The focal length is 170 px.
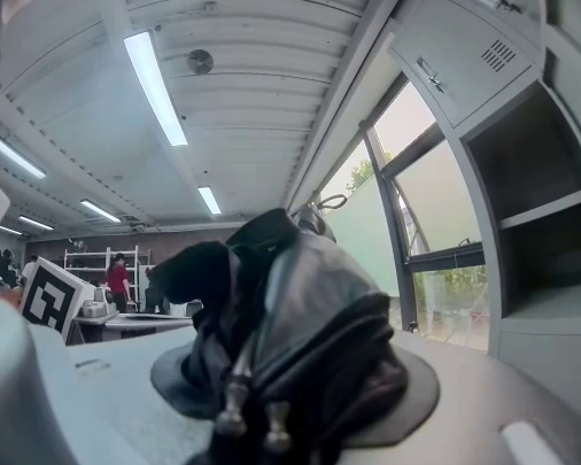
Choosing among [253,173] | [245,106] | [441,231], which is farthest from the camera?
[253,173]

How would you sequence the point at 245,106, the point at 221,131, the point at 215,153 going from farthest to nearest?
the point at 215,153
the point at 221,131
the point at 245,106

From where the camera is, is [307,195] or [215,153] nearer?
[215,153]

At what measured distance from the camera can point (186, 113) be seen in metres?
1.555

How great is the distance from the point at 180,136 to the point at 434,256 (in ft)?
8.014

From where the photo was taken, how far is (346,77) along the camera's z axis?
120.4cm

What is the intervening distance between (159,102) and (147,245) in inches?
169.33

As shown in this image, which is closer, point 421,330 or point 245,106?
point 421,330

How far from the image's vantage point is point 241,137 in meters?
2.099

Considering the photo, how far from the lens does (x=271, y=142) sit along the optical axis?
2.295 meters

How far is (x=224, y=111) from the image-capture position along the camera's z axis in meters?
1.663

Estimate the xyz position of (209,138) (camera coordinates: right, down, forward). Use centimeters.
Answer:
(-107.4, -124.5, 200.7)

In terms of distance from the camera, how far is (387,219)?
1.393m

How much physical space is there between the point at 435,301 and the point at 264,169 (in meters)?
2.944

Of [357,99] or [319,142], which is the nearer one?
[357,99]

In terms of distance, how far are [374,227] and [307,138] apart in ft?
5.069

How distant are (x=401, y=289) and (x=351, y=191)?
1338 millimetres

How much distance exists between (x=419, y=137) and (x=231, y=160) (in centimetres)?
245.6

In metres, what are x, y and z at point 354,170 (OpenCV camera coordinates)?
(0.792, -0.775, 2.008)

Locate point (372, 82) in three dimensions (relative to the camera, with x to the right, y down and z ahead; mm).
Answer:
(718, -1333, 1148)

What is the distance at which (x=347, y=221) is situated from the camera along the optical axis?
7.370 feet

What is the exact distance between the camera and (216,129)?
188.9 centimetres

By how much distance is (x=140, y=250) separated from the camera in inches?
152.42
